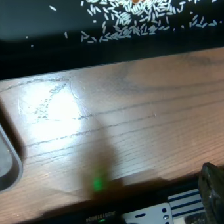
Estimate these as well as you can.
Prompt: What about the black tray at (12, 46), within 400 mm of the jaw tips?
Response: Yes.

